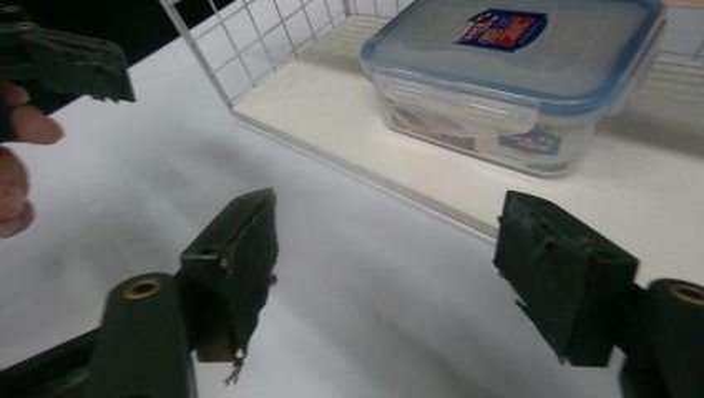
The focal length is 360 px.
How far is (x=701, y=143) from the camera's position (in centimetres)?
16.7

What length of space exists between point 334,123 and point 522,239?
0.182 meters

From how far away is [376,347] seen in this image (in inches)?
6.26

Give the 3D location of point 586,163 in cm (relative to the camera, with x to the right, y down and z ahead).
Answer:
(11.6, -1.7, 17.6)

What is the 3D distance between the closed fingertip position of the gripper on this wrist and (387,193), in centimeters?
10.2

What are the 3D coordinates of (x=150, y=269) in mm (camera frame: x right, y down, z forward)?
(-124, 44, 221)

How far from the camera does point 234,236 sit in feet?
0.240

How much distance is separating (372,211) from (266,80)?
0.169 m

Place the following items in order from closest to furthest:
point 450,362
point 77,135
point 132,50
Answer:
point 450,362
point 77,135
point 132,50

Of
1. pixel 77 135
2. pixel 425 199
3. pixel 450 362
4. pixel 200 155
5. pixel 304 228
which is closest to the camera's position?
pixel 450 362

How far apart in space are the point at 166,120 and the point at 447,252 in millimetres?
289

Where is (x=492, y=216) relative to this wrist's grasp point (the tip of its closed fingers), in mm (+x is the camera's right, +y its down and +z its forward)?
(58, 2, 59)

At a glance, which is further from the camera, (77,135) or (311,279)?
(77,135)

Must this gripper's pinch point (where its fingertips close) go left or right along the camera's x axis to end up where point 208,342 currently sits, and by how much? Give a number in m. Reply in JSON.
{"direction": "left", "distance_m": 0.037}

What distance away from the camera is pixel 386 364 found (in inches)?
6.04

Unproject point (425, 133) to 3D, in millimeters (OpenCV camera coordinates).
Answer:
(42, -37, 205)

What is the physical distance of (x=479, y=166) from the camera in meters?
0.192

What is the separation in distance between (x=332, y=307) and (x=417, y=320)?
0.135ft

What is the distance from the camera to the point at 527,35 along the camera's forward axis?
165 mm

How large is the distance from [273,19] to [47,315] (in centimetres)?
37.0

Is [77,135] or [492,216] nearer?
[492,216]

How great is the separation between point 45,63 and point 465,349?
0.696 ft

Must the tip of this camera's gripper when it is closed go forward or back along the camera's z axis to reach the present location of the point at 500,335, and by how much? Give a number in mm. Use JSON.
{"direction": "forward", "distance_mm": 37}

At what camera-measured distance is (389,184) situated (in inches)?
8.17

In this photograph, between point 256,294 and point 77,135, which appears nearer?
point 256,294

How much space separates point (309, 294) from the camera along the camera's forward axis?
18.4cm

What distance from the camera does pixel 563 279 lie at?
0.071 m
